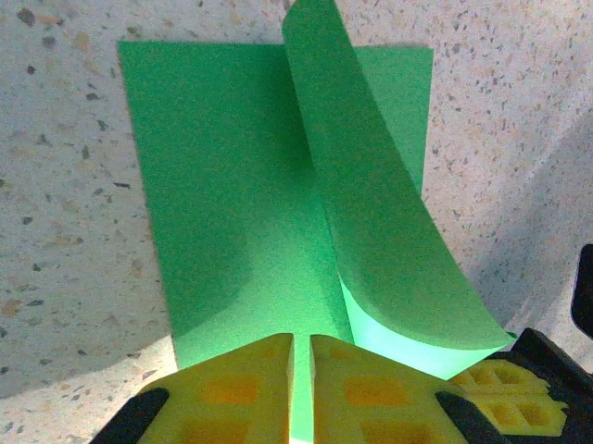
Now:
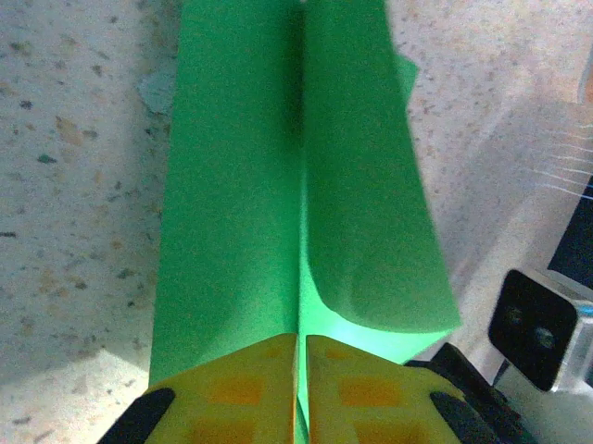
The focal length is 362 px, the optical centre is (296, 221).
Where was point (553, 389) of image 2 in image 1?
out of view
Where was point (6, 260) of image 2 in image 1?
[122, 208]
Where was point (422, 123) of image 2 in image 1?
[493, 95]
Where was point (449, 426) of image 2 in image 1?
on the gripper
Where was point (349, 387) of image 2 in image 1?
on the gripper
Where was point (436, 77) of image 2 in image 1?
[504, 45]
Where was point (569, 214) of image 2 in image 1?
out of view
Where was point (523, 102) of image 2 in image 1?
out of view
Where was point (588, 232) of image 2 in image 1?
out of view
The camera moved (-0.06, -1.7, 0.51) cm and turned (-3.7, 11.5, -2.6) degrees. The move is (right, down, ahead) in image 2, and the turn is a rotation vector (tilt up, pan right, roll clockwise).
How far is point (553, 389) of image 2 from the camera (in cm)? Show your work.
Same point in image 1: out of view, so can't triangulate
Estimated depth ≈ 14.2 cm
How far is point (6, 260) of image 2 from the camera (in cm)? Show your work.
Same point in image 1: (122, 208)
Lens distortion: small
With the camera's turn undone = (122, 208) rotated by (3.7, -11.5, 2.6) degrees = (22, 170)
Shift in y = 170 - 260 = -90 px
Pixels from centre = 170 - 221 = -51 px
Depth = (focal length × move down - pixels from centre × move ahead) / shift = (362 × (-1.7) - (-51) × 0.51) / (-90) = (-615.4 - (-26.01)) / (-90) = -589.39 / (-90) = 6.5 cm
